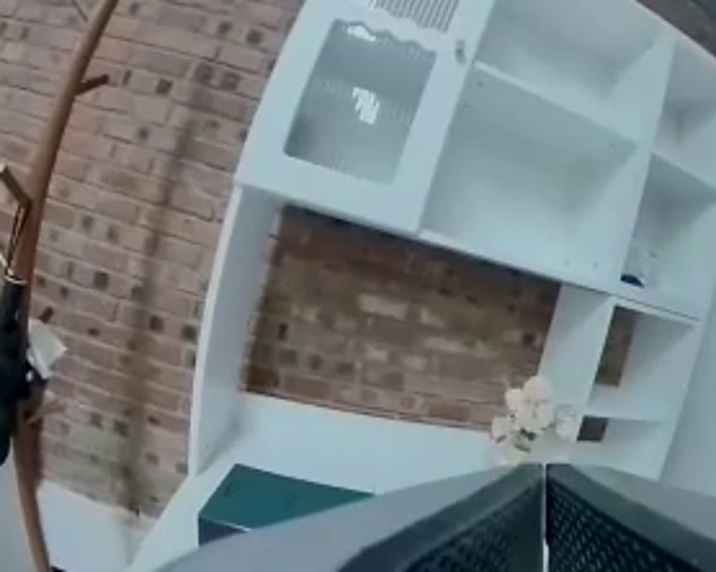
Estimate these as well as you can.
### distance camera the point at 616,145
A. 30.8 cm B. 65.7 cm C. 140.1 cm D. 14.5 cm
B. 65.7 cm

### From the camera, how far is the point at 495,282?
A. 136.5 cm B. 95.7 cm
B. 95.7 cm

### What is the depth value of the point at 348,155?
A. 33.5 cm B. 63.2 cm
B. 63.2 cm

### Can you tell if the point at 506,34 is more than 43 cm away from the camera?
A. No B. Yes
B. Yes

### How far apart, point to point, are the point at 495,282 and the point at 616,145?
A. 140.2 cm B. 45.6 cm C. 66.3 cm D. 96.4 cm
B. 45.6 cm

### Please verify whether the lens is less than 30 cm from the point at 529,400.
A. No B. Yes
A. No

